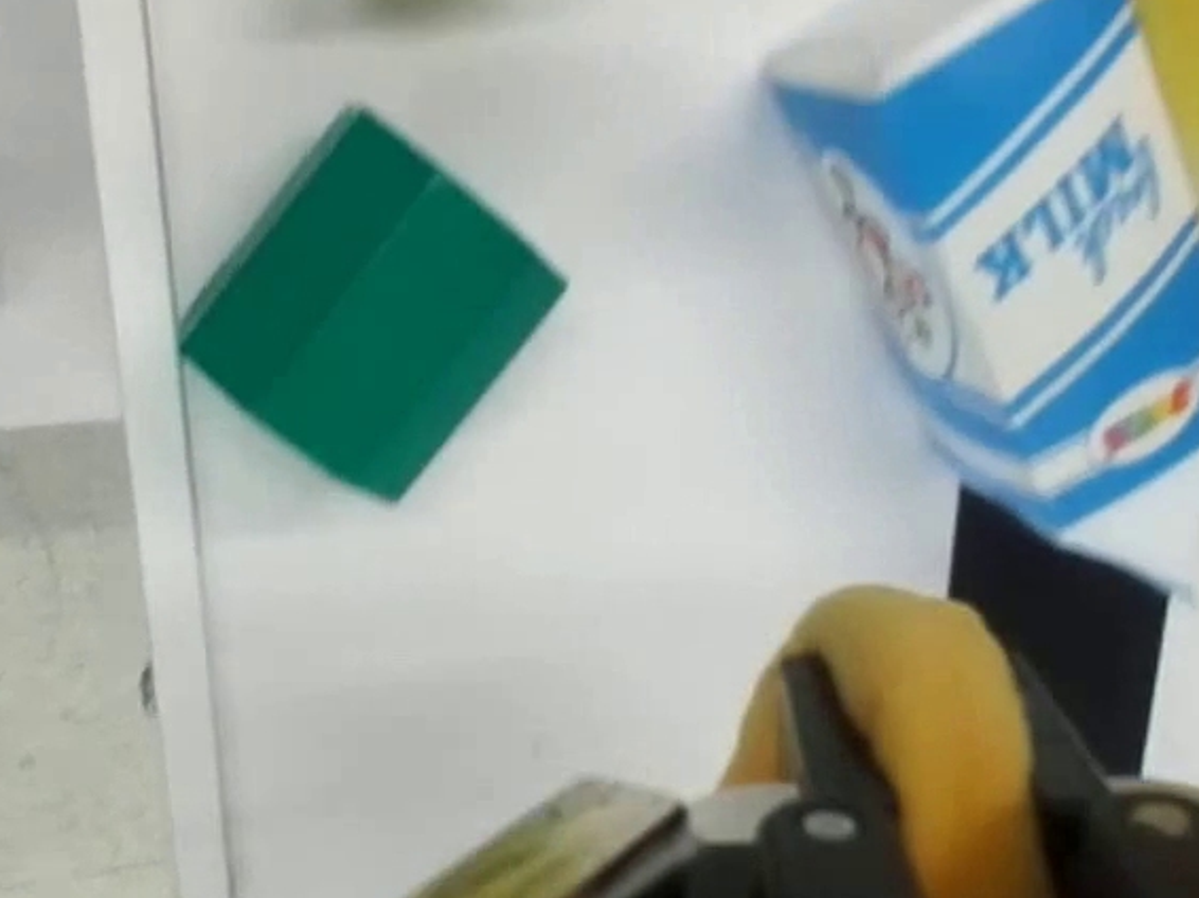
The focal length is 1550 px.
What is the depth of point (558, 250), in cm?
24.3
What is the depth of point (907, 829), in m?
0.135
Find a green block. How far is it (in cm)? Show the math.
Pixel: (373, 308)
Edges: (267, 433), (464, 189)
Span in pixels = √((464 − 267)² + (433 − 189)²) = 314 px
True span ≈ 4.0 cm
Distance = focal length × true span / span in pixels = 1550 × 4.0 / 314 = 19.7 cm
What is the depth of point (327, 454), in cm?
20.6
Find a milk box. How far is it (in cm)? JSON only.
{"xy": [1051, 248], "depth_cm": 22.1}
